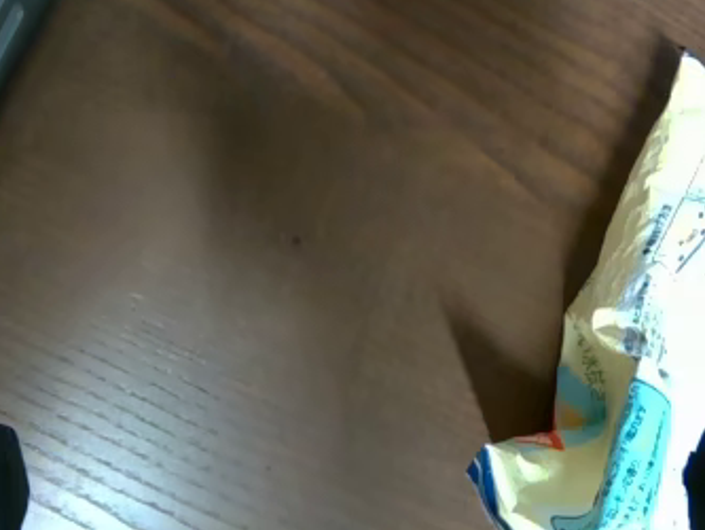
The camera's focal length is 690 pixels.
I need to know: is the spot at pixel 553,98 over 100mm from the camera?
yep
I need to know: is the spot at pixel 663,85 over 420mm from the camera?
nope
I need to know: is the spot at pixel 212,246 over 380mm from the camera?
nope
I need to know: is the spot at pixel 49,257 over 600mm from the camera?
nope
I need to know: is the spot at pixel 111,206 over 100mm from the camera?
yep
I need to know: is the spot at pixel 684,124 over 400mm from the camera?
nope
